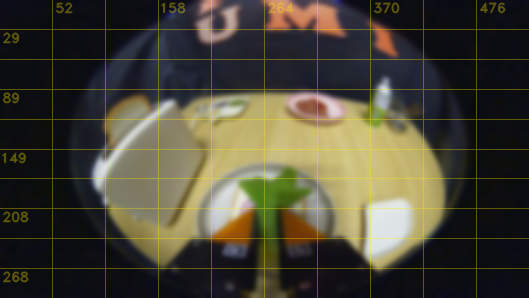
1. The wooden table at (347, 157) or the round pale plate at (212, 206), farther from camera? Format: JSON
{"value": "wooden table"}
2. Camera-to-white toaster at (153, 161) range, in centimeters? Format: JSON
{"value_cm": 14}
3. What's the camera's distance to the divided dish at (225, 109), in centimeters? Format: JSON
{"value_cm": 44}
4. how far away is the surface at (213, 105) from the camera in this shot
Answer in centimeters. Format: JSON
{"value_cm": 48}
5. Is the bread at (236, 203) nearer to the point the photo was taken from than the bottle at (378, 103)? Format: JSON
{"value": true}
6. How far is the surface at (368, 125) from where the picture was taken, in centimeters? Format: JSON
{"value_cm": 36}
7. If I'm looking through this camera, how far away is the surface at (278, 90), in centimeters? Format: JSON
{"value_cm": 65}
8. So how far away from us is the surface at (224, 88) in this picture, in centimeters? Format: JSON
{"value_cm": 74}
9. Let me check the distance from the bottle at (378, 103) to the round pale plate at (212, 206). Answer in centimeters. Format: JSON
{"value_cm": 52}
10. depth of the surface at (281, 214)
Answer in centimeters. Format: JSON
{"value_cm": 12}
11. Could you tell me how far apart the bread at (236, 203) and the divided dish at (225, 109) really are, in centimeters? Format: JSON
{"value_cm": 39}
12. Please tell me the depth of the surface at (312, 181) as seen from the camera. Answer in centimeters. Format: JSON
{"value_cm": 20}
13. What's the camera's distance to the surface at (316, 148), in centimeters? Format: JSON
{"value_cm": 29}
